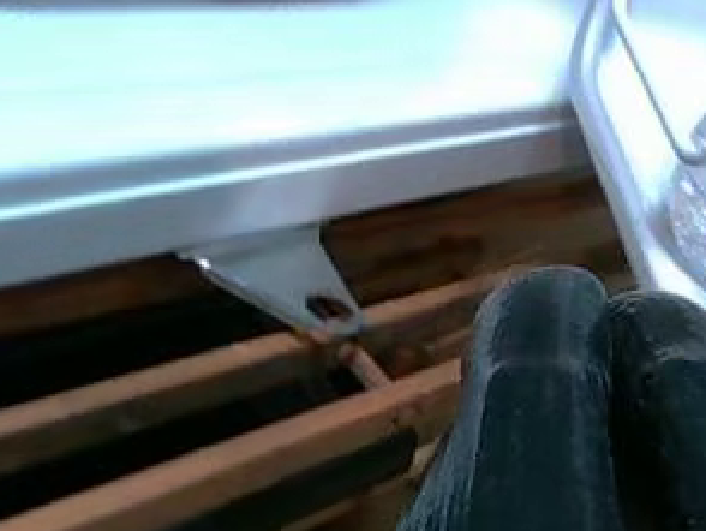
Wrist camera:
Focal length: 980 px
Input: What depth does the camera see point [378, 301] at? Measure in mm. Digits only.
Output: 323
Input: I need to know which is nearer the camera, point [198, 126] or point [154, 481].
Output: point [154, 481]
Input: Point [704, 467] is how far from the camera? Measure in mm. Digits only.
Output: 62
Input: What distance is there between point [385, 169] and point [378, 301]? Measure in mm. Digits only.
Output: 43
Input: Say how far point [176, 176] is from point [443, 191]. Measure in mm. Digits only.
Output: 105
